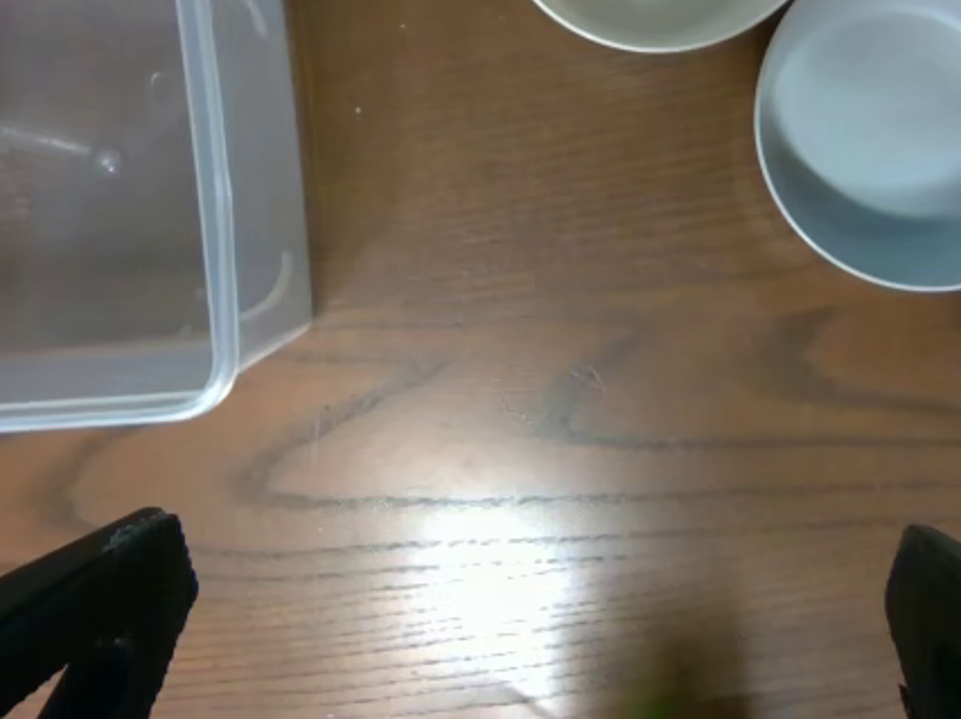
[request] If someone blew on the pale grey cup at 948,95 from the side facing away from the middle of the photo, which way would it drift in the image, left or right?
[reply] Left.
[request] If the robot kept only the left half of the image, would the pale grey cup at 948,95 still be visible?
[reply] No.
